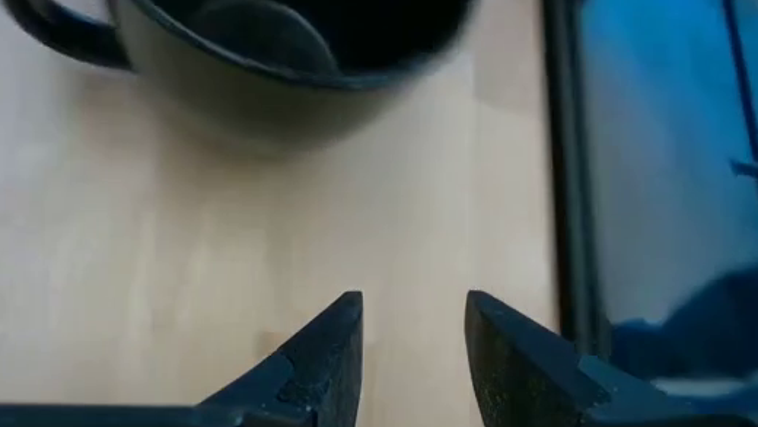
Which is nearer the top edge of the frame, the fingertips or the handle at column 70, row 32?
The handle at column 70, row 32 is nearer the top of the frame than the fingertips.
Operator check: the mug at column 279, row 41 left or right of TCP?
Left, that's it.
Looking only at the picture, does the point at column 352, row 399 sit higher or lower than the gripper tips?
In the picture, the point at column 352, row 399 appears lower than the gripper tips.
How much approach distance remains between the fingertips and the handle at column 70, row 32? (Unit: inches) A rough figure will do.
The handle at column 70, row 32: 3in.
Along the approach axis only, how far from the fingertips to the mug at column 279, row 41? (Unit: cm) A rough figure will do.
Approximately 13cm.
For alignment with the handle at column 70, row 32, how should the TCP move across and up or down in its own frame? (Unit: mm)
Move the gripper 108mm to the left and 63mm up.
